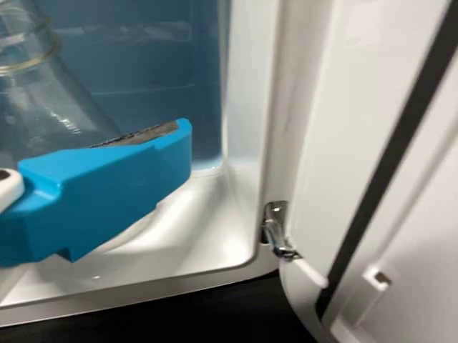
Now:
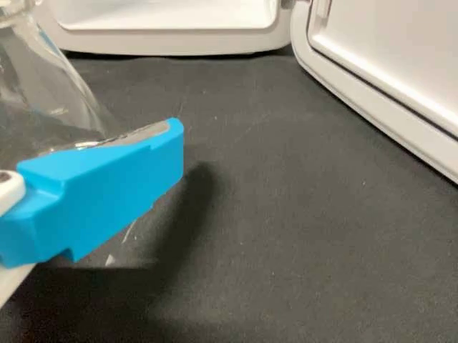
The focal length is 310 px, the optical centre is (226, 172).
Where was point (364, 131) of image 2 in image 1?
out of view
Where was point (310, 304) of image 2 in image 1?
out of view
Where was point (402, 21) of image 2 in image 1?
out of view
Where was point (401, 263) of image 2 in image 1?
out of view
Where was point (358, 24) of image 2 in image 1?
out of view
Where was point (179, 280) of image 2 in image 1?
out of view
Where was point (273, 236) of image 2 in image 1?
out of view
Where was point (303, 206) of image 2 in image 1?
out of view
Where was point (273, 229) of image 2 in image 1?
out of view
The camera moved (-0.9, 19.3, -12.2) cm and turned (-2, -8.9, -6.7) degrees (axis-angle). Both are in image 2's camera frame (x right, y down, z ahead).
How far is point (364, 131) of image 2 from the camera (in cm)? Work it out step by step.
Match in image 1: out of view, so can't triangulate
Depth ≈ 23.5 cm
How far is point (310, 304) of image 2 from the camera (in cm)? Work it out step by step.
Match in image 1: out of view, so can't triangulate
Depth ≈ 14.5 cm
